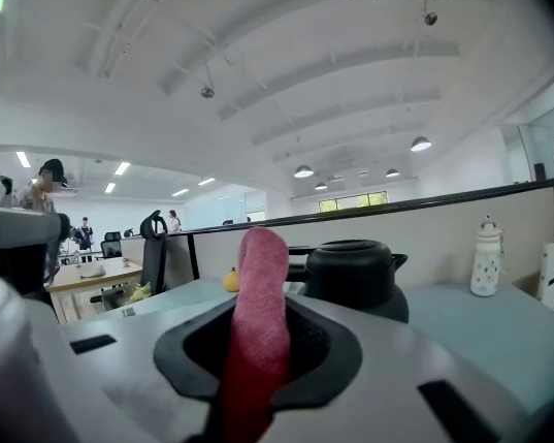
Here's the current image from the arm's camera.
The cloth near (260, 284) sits 0.08 m from the camera.
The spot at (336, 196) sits 5.94 m from the camera.
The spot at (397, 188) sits 4.99 m from the camera.
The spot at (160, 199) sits 4.91 m from the camera.
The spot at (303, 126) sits 3.75 m from the camera.
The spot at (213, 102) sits 2.53 m from the camera.
